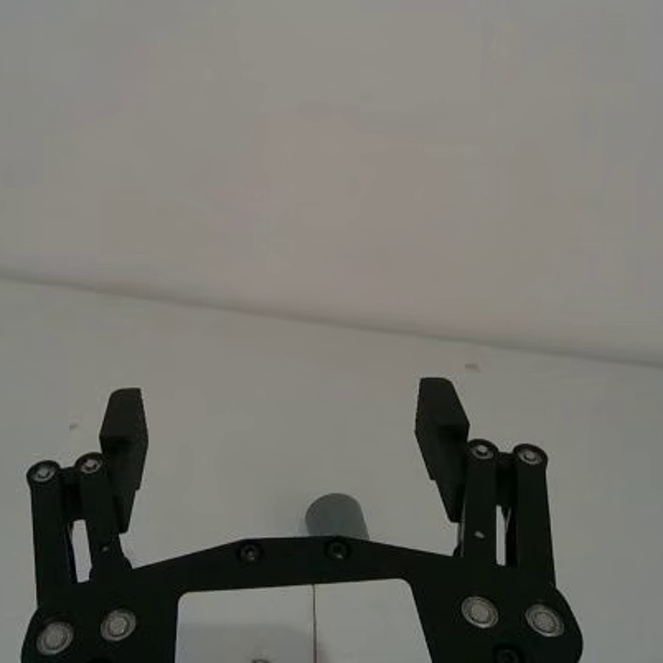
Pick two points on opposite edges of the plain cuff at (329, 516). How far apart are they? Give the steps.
Actual span ≈ 2.7 cm
Edge pixels: (305, 516), (363, 516)
Span in the image = 363 − 305 = 58 px
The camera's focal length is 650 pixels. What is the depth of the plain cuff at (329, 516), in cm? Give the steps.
Distance = focal length × actual span ÷ span in the image = 650 × 2.7 ÷ 58 = 30.3 cm
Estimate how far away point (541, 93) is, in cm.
40.6
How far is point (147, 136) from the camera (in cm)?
46.9
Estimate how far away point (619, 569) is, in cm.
31.2
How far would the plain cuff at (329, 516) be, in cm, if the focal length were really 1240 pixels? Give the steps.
Distance = focal length × actual span ÷ span in the image = 1240 × 2.7 ÷ 58 = 57.7 cm
